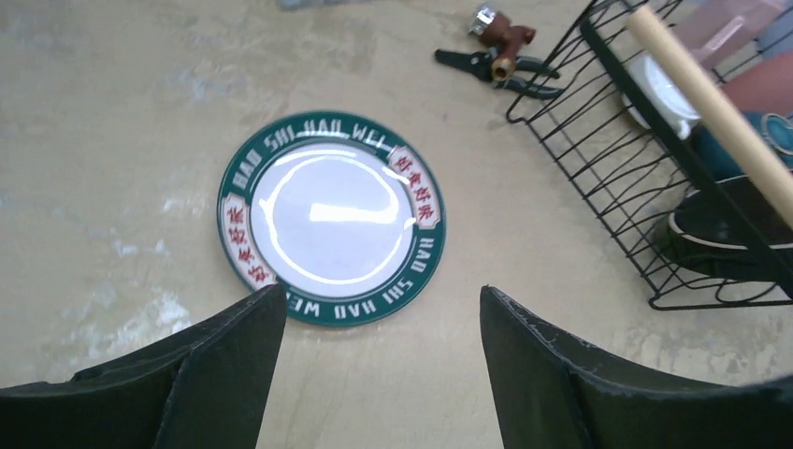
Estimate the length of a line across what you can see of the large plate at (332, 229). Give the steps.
Physical size: about 19.9 cm
Edge pixels: (237, 152), (427, 282)
Apparent size = sqrt((427 - 237)^2 + (282 - 152)^2) = 230 px
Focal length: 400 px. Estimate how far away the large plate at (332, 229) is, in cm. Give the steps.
Depth = focal length * physical size / apparent size = 400 * 19.9 / 230 = 34.6 cm
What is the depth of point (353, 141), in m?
0.393
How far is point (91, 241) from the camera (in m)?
0.310
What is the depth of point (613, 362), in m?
0.080
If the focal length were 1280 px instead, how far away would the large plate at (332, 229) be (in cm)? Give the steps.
Depth = focal length * physical size / apparent size = 1280 * 19.9 / 230 = 110.7 cm
